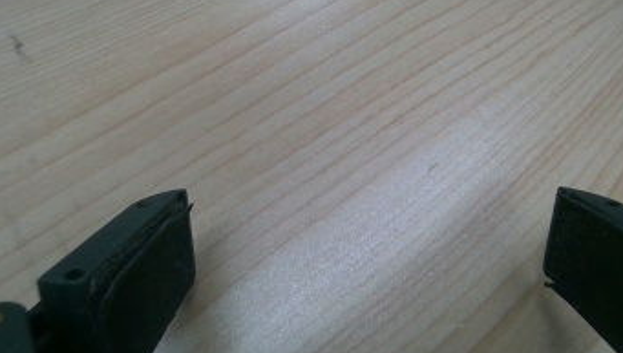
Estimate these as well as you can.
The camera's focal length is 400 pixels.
| depth of point (366, 344) | 9.8 cm |
| depth of point (547, 192) | 11.5 cm |
| depth of point (269, 94) | 13.4 cm |
| depth of point (214, 299) | 10.4 cm |
| depth of point (148, 33) | 14.8 cm |
